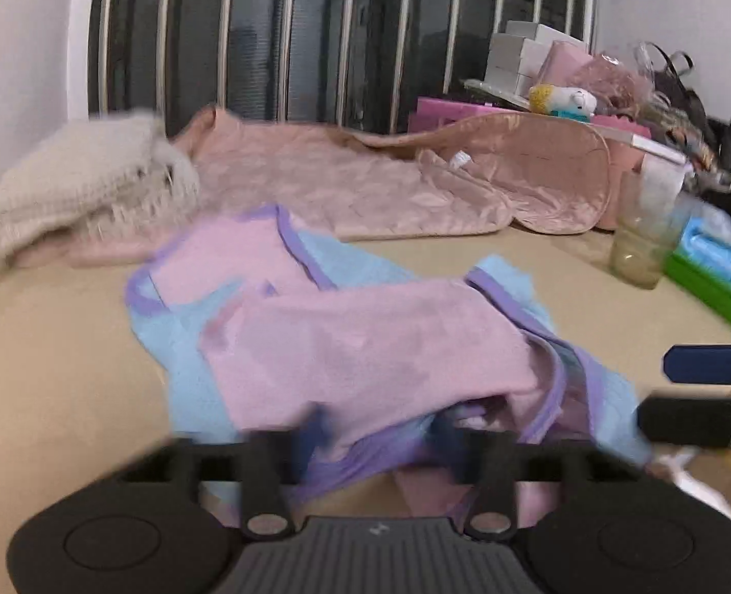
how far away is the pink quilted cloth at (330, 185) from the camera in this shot 529 millimeters.
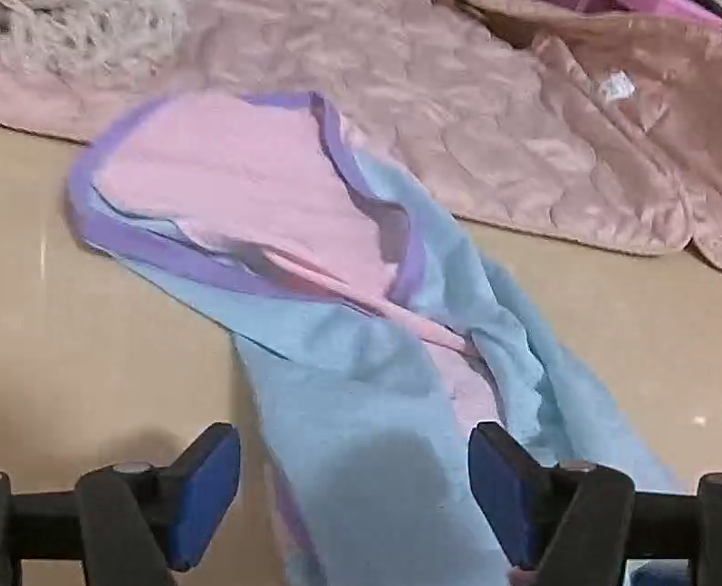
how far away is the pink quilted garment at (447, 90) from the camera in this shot 500 millimeters.
